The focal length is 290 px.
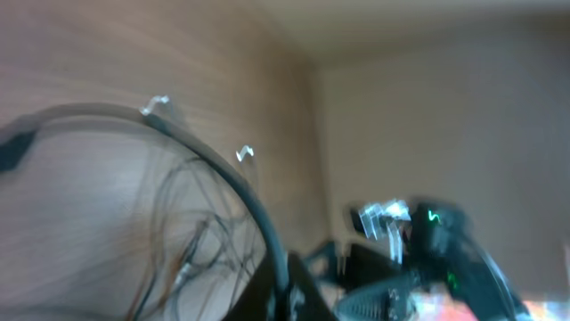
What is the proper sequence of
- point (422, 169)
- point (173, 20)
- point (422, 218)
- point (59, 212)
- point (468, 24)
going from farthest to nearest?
point (422, 169) → point (468, 24) → point (422, 218) → point (173, 20) → point (59, 212)

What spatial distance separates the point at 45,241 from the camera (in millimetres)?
205

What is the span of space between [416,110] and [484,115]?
18.7 cm

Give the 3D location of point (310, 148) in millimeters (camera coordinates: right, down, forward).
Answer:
(71, -37, 824)

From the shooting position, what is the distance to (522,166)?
808 mm

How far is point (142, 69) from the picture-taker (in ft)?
0.976

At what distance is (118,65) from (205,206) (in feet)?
0.620

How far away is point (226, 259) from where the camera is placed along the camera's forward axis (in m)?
0.407

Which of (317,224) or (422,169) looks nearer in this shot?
(317,224)

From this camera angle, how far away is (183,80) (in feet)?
1.165

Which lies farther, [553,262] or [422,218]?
[553,262]

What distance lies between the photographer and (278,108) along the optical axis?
62.9 cm

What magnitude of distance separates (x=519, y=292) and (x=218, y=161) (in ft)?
3.099

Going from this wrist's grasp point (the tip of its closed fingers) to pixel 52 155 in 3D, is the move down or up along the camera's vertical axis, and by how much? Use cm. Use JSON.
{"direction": "up", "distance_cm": 3.8}

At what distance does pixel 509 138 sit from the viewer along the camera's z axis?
81.7cm

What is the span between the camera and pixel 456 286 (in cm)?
35.9

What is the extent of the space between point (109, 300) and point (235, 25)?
425 millimetres

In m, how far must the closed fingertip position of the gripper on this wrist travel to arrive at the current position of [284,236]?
0.526

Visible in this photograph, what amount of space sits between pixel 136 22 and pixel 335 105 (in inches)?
30.34

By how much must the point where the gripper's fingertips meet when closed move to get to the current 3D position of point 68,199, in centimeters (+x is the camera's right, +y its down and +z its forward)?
(-16.7, -0.5, 12.6)

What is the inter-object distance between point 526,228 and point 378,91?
580 mm

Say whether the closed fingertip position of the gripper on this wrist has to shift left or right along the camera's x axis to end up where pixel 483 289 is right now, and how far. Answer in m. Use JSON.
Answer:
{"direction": "right", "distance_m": 0.242}

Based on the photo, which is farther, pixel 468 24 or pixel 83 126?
pixel 468 24

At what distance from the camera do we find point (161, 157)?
31.2 centimetres

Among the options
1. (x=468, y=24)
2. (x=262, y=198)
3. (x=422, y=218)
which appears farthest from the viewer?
(x=468, y=24)

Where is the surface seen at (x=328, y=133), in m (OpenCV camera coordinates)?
(0.148, -0.098, 1.003)

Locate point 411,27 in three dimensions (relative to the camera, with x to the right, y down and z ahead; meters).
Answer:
(0.326, -0.348, 0.743)
